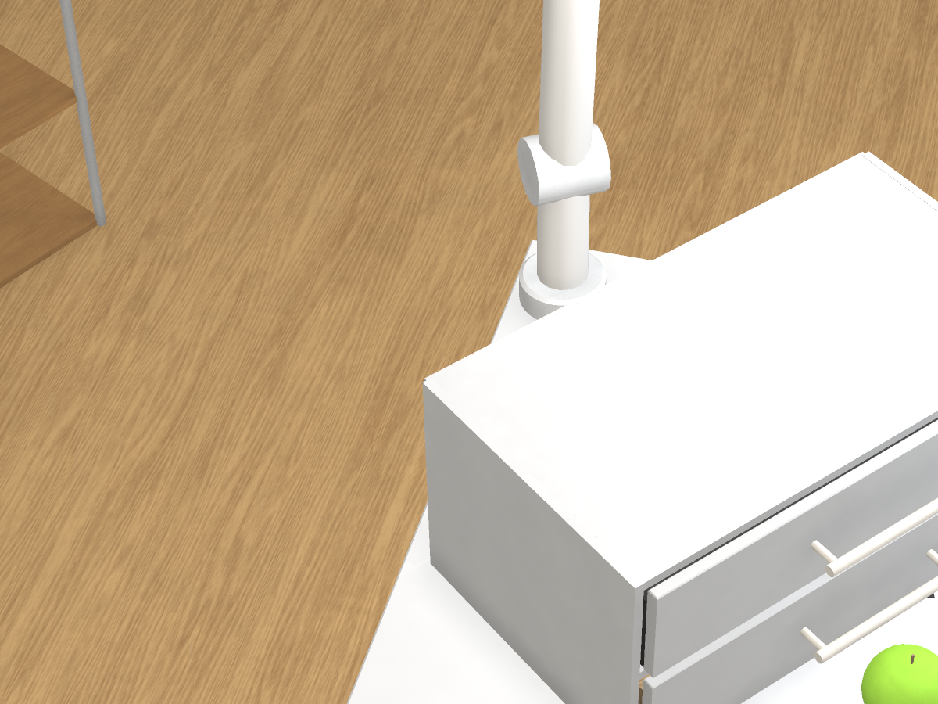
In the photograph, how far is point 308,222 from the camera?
375.1 cm

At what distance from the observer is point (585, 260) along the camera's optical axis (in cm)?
242.9

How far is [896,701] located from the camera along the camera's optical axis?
6.664 ft

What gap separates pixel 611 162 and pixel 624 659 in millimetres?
1958

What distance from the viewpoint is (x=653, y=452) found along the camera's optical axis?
2.00 m

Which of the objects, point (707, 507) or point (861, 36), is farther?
point (861, 36)

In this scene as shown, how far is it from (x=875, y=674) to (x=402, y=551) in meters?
1.29

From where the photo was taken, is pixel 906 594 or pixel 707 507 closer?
pixel 707 507

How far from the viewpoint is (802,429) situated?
2.02 m

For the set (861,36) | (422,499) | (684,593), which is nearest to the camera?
(684,593)

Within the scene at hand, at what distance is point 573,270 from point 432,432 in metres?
0.39

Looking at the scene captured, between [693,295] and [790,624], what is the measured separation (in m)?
0.30

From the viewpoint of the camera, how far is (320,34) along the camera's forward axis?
13.458 ft

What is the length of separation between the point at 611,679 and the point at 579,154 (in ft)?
1.83

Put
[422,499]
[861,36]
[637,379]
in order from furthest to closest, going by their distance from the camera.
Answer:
1. [861,36]
2. [422,499]
3. [637,379]

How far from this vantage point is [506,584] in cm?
210.2

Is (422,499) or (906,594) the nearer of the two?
(906,594)

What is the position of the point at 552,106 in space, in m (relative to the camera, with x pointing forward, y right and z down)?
(2.276, 0.078, -0.230)

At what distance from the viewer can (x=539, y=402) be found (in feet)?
6.71

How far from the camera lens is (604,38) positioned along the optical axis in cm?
408.0

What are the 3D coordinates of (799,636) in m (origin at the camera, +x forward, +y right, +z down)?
(2.084, 0.284, 0.244)

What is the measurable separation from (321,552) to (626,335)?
1237 millimetres

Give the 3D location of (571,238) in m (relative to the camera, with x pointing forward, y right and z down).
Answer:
(2.393, 0.101, -0.111)
